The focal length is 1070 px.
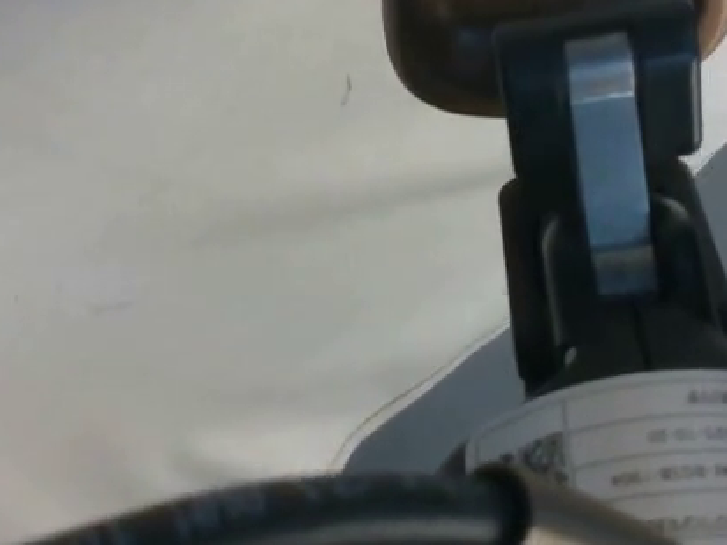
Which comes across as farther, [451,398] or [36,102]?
[451,398]

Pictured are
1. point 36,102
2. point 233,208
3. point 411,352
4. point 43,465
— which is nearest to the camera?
point 36,102

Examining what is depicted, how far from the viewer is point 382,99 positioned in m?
0.405

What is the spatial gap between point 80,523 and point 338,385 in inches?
5.94

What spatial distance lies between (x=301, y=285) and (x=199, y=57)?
0.161 meters

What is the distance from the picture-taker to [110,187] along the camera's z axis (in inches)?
14.62

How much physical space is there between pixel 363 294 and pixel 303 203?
0.096 metres

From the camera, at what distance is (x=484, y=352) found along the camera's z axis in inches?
25.73

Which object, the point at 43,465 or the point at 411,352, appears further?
the point at 411,352

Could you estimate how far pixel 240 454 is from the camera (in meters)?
0.595

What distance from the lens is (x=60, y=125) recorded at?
1.111ft

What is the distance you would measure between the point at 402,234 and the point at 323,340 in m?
0.078

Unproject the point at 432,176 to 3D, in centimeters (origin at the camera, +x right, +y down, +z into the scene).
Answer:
(3.0, -4.2, 46.4)

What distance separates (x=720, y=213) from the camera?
705 millimetres

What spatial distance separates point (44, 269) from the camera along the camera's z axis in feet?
1.279

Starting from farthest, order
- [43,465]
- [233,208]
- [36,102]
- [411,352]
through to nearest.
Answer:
1. [411,352]
2. [43,465]
3. [233,208]
4. [36,102]

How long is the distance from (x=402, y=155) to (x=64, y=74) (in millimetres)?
158

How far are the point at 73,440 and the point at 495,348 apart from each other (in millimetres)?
269

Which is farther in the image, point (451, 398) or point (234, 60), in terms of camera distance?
point (451, 398)

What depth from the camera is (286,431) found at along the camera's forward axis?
59.8 centimetres

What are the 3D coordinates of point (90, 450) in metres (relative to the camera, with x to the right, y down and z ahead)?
(-0.128, 0.084, 0.511)

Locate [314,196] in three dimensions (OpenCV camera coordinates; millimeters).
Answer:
(-20, -31, 432)

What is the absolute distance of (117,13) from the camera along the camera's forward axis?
314mm
